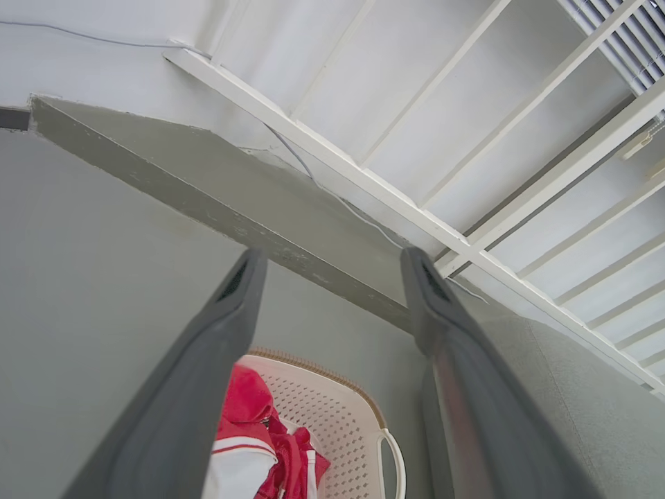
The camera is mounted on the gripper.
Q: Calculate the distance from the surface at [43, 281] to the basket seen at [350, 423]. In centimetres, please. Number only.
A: 50.8
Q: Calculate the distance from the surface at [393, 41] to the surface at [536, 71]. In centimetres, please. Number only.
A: 38.9
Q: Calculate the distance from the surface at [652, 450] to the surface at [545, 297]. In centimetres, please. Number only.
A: 58.7
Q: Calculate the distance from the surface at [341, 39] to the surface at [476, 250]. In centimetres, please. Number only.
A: 62.7
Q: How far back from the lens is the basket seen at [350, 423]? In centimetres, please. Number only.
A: 53.7
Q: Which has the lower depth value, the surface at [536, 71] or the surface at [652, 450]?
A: surface at [652, 450]
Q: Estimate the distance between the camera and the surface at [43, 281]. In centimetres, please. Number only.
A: 47.1
